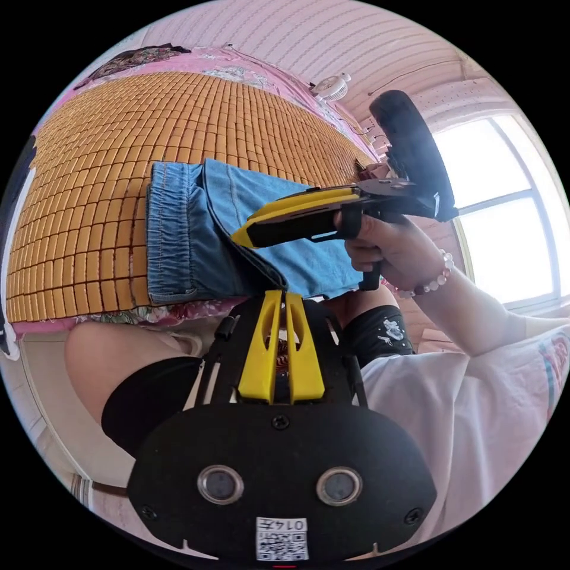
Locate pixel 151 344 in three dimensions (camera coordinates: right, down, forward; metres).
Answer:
(-0.210, 0.083, 0.199)

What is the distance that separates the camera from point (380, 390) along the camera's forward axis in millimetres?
176

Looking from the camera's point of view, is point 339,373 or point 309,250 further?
point 309,250

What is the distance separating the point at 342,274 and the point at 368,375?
0.260 meters

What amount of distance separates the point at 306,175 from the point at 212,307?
1.423ft

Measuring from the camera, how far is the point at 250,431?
1.66 inches

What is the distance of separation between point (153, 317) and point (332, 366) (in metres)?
0.269

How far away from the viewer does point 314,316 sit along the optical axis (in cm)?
9.8

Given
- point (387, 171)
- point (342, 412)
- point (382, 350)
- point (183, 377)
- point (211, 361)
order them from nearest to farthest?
point (342, 412) → point (211, 361) → point (183, 377) → point (382, 350) → point (387, 171)

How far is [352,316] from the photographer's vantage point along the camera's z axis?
1.669ft

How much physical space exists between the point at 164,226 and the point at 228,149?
0.256m

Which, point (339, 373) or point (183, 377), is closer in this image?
point (339, 373)

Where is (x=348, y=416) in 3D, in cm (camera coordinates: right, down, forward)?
(2.1, 4.4, 4.6)

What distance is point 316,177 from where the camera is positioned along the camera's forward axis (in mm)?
444

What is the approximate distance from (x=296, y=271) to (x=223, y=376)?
27.0 centimetres

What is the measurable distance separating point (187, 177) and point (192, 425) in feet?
0.946

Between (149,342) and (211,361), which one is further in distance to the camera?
(149,342)

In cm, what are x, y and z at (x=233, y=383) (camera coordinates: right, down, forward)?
(-2.2, 3.9, 6.1)

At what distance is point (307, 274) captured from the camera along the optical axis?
0.337 metres

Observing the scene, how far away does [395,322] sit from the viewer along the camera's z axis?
0.422m

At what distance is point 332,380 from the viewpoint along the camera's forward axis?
2.52 inches

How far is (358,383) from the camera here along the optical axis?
0.206 ft

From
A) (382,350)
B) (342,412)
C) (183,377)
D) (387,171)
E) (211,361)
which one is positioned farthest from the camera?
(387,171)
